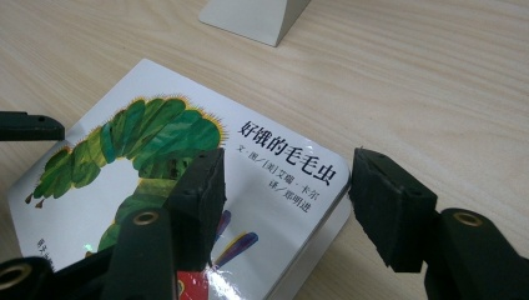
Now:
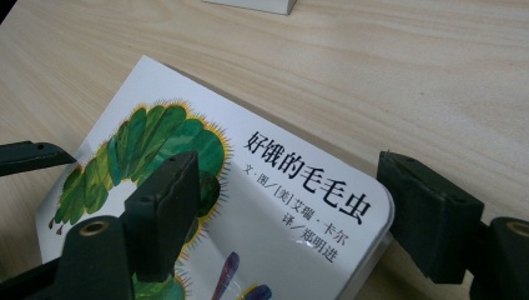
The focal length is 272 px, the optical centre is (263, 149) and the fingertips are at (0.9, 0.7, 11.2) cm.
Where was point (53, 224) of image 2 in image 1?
[31, 199]
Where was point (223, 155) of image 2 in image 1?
[219, 138]
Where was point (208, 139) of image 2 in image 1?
[206, 126]
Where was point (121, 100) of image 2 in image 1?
[119, 92]
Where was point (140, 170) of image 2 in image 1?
[137, 150]
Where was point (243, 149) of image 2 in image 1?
[237, 133]
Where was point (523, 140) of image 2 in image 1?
[430, 155]
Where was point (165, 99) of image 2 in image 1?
[165, 93]
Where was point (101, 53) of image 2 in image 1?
[92, 48]
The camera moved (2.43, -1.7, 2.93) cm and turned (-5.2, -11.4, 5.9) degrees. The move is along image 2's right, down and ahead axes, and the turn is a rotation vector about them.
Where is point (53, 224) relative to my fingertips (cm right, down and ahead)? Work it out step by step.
In image 1: (31, 199)
Lens distortion: small
Without the rotation = (31, 199) rotated by (5.2, 11.4, -5.9) degrees = (118, 187)
Disparity in x = 118 - 53 = 65 px
Pixels from centre = 118 - 263 = -145 px
Depth = (focal length * move right - pixels from centre * move ahead) / disparity = (272 * 2.43 - (-145) * 2.93) / 65 = (660.96 - (-424.85)) / 65 = 1085.81 / 65 = 16.7 cm
Right of the camera ≈ -13.1 cm
Down from the camera ≈ 4.7 cm
From the fingertips = (right, down, depth) - fingertips = (-13.1, 4.7, 16.7) - (0.9, 0.7, 11.2) = (-14.0, 4.0, 5.5) cm
Is that point where the fingertips would close? no
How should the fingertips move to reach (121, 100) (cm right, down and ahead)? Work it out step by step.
In image 1: (119, 92)
Lens distortion: small
Without the rotation = (119, 92) rotated by (5.2, 11.4, -5.9) degrees = (174, 83)
Disparity in x = 174 - 121 = 53 px
Pixels from centre = 174 - 263 = -89 px
Depth = (focal length * move right - pixels from centre * move ahead) / disparity = (272 * 2.43 - (-89) * 2.93) / 53 = (660.96 - (-260.77)) / 53 = 921.73 / 53 = 17.4 cm
Right of the camera = (x - centre x) * depth / focal length = (121 - 263) * 17.4 / 272 = -9.1 cm
Down from the camera = (y - centre y) * depth / focal length = (100 - 149) * 17.4 / 272 = -3.1 cm
From the fingertips = (right, down, depth) - fingertips = (-9.1, -3.1, 17.4) - (0.9, 0.7, 11.2) = (-10.0, -3.8, 6.2) cm
Is that point where the fingertips would close? no
